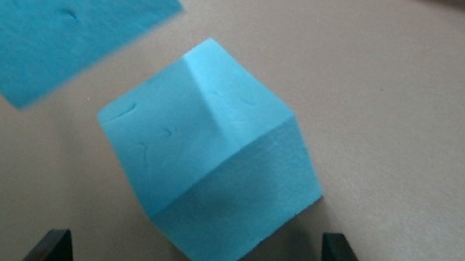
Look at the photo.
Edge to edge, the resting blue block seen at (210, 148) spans 6 centimetres.
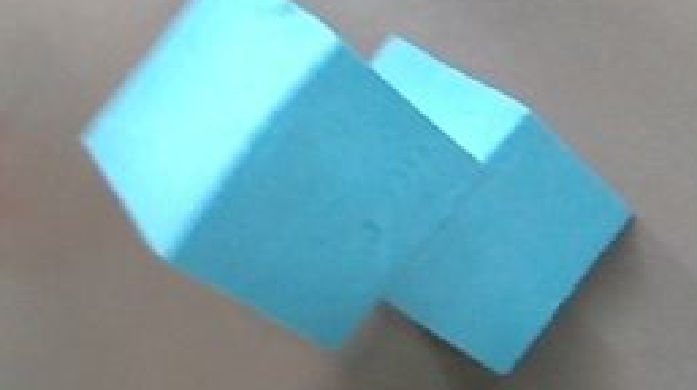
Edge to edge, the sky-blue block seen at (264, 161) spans 8 centimetres.
